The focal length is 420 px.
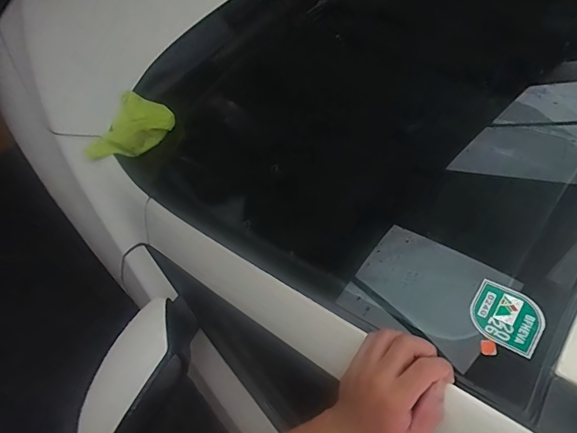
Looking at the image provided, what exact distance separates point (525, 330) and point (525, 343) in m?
0.012

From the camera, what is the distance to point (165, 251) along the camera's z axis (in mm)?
810

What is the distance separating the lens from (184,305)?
31.74 inches

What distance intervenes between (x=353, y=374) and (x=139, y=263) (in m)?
0.585

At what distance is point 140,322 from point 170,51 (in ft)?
2.341

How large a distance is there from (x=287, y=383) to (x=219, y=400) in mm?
338

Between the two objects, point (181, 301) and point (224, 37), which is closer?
point (181, 301)

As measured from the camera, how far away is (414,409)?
39.4cm

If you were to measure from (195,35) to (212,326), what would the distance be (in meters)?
0.784

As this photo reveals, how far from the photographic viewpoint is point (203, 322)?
0.773m

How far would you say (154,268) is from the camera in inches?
34.76

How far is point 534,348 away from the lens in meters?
0.395

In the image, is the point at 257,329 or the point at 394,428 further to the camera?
the point at 257,329

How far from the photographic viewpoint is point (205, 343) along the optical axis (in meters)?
0.969

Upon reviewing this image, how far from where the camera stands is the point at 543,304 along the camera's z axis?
41.1cm

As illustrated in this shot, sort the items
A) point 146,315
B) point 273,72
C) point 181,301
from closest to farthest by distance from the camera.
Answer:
point 146,315
point 181,301
point 273,72

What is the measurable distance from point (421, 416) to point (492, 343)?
0.327ft

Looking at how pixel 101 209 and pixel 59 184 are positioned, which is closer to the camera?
pixel 59 184

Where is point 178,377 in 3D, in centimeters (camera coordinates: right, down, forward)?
(-19.8, 28.9, 75.1)

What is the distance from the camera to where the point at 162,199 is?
3.550ft

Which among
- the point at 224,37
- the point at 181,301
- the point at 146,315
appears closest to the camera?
the point at 146,315

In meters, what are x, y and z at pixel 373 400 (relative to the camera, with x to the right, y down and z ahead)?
(0.081, 0.176, 0.398)

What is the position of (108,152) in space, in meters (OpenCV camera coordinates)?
(-0.386, -0.136, 0.894)
